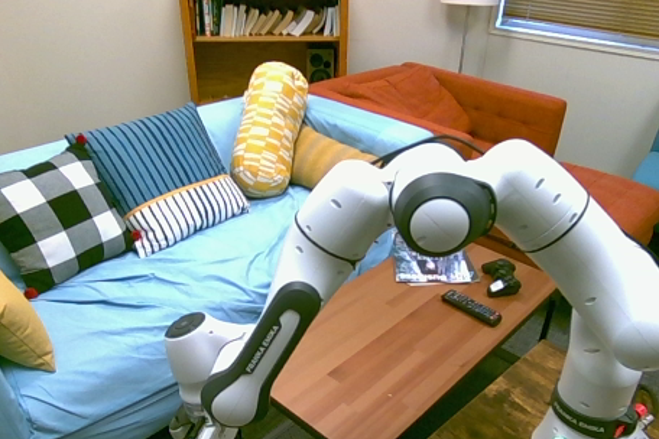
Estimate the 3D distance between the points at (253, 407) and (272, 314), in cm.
14.4
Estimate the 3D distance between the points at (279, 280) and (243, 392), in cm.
16.6
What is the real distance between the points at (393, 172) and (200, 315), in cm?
37.8
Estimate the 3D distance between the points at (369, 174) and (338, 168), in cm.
4.2
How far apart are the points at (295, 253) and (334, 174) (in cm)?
11.9
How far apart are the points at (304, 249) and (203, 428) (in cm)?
36.4
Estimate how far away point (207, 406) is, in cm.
92.4
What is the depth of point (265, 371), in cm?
80.4
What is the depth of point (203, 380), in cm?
90.0
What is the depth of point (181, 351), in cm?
87.5
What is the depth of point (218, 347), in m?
0.899
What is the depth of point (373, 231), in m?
0.785
